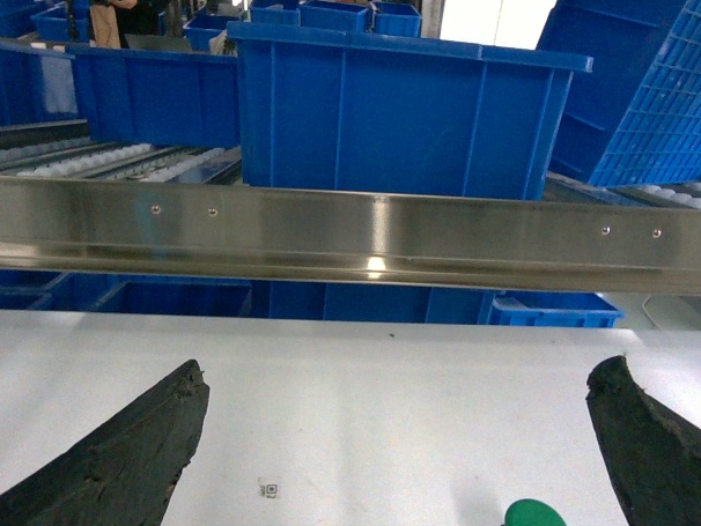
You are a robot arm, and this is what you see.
| lateral correction for the green button | right |
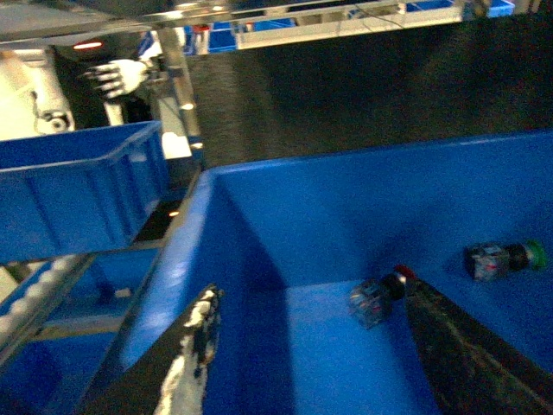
| lateral correction for the red button at (380,298) | right |
